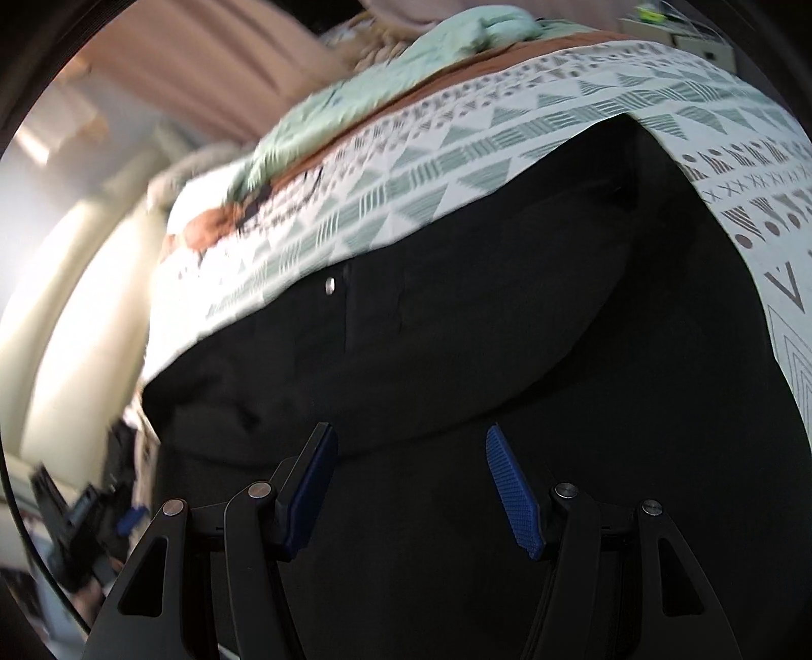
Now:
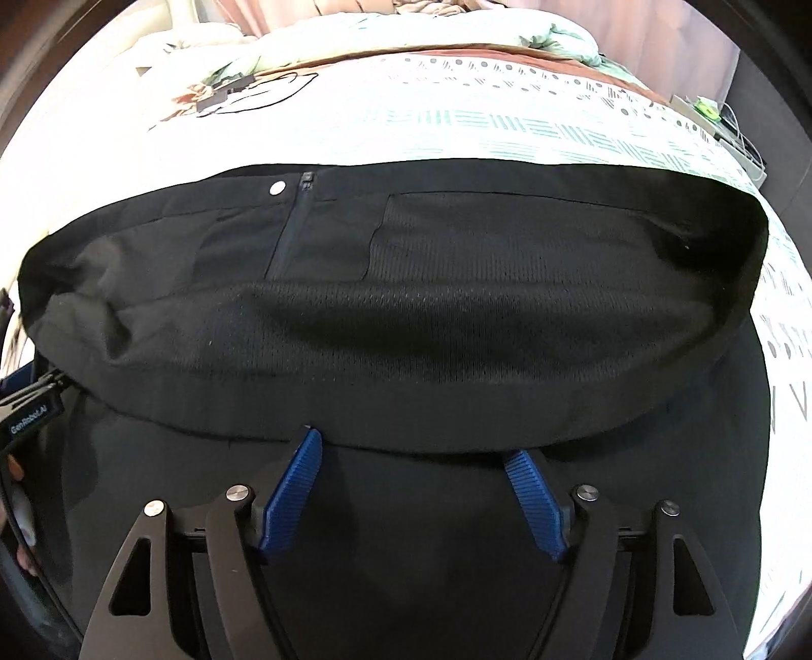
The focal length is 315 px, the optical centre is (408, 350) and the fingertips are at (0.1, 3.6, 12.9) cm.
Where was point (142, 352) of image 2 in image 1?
[271, 427]
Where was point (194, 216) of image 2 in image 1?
[280, 325]
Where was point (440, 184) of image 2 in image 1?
[434, 243]
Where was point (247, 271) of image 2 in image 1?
[331, 349]
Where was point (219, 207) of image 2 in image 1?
[295, 314]
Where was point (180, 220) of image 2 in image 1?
[271, 330]
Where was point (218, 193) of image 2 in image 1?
[290, 306]
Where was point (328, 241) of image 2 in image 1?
[373, 312]
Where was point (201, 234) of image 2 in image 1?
[290, 334]
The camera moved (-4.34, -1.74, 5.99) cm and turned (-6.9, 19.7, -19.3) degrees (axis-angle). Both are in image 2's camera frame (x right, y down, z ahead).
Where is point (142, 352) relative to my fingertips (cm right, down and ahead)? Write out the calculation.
Match in image 1: (271, 427)
Lens distortion: too large to triangulate
Depth by eye: about 13.8 cm
Right of the camera: about -16.0 cm
Down from the camera: about 0.1 cm
Offset = (right, down, depth) - fingertips = (-16.0, 0.1, 13.8) - (0.1, 3.6, 12.9) = (-16.1, -3.5, 0.9) cm
Between the fingers? no
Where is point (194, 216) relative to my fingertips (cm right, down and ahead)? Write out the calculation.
Match in image 1: (280, 325)
Lens distortion: too large to triangulate
Depth by eye: about 19.3 cm
Right of the camera: about -17.3 cm
Down from the camera: about -10.8 cm
Offset = (right, down, depth) - fingertips = (-17.3, -10.8, 19.3) - (0.1, 3.6, 12.9) = (-17.4, -14.4, 6.4) cm
Between the fingers? no
